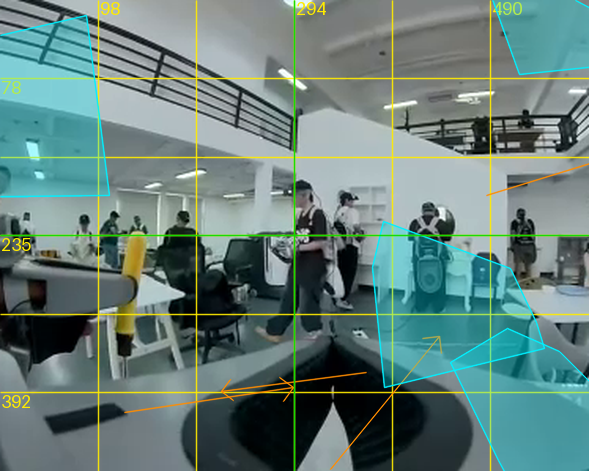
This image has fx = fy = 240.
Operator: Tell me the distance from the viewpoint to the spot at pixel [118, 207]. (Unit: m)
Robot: 6.92 m
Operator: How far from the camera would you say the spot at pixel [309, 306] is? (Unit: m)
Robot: 2.32 m
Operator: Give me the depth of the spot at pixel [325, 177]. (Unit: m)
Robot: 4.48 m
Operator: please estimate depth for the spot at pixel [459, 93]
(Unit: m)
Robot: 5.94 m
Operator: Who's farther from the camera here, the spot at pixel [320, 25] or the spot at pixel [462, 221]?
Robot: the spot at pixel [320, 25]
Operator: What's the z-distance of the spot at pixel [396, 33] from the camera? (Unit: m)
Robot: 4.46 m
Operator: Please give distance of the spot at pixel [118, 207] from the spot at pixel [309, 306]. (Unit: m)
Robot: 7.57 m
